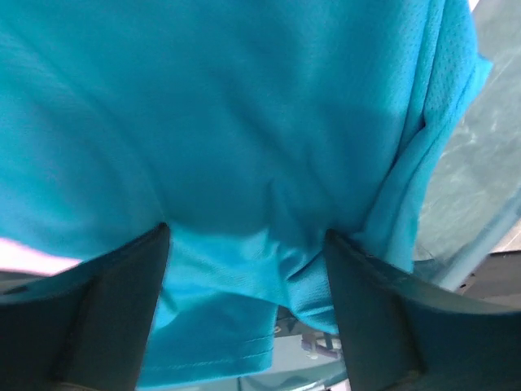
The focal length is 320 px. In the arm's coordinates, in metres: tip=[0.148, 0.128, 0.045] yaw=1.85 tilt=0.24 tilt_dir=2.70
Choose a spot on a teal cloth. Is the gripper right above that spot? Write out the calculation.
Teal cloth: pixel (257, 125)
Where the gripper would land: (246, 235)
Offset right in the picture ≈ 0.007 m
Offset up in the picture ≈ 0.052 m
Picture right, in the arm's axes = (cos(yaw), sin(yaw)) = (cos(1.85), sin(1.85)) = (-0.276, 0.961)
Picture up, in the arm's axes = (-sin(yaw), cos(yaw)) = (-0.961, -0.276)
Move = offset right * picture right + offset up * picture up = 0.007 * (-0.276, 0.961) + 0.052 * (-0.961, -0.276) = (-0.052, -0.008) m
Goal = tip + move = (0.148, 0.128) + (-0.052, -0.008) = (0.096, 0.120) m
Length of the move = sqrt((-0.052)^2 + (-0.008)^2) = 0.053 m
Lined up (within 0.02 m)? 0.053 >= 0.02, so no
